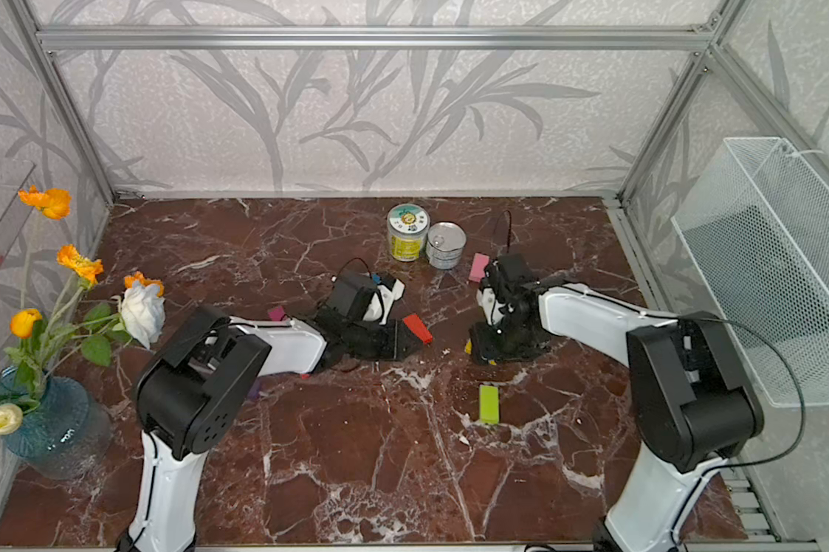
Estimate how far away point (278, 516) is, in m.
0.812
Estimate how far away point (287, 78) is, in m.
1.053
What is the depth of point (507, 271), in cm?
80.9
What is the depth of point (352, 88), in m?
1.069
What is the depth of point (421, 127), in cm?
114.0
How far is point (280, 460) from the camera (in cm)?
86.2
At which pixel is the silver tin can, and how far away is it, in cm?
(446, 239), 107.7 cm
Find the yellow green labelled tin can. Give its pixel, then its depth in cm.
(407, 222), 107.2 cm
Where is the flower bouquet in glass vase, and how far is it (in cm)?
(48, 426), 78.9 cm
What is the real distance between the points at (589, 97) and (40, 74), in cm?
105.1
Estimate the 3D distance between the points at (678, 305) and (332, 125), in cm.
79.5
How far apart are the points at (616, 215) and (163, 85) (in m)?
1.014
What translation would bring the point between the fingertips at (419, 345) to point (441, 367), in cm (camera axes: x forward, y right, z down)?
2.0, 4.2, 4.4
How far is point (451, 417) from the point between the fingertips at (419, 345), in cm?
12.9
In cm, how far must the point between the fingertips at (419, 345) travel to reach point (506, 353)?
15.0
